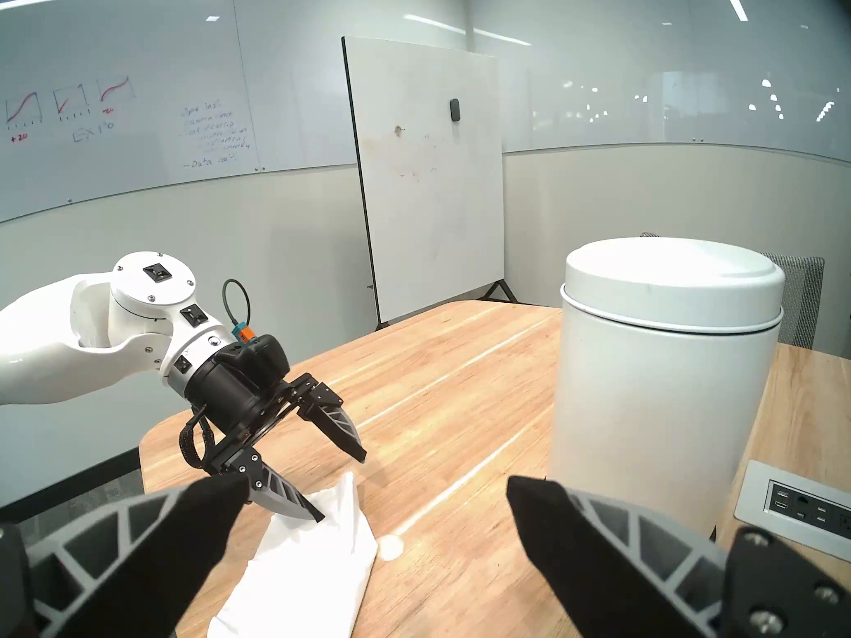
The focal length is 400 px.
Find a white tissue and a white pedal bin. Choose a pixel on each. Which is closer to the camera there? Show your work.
White tissue: pixel (284, 624), depth ≈ 33.2 cm
White pedal bin: pixel (669, 323), depth ≈ 23.6 cm
Comparison: 23.6 < 33.2
Closer: white pedal bin
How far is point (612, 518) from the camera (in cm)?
7.6
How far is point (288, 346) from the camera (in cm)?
224.8
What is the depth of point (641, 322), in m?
0.25
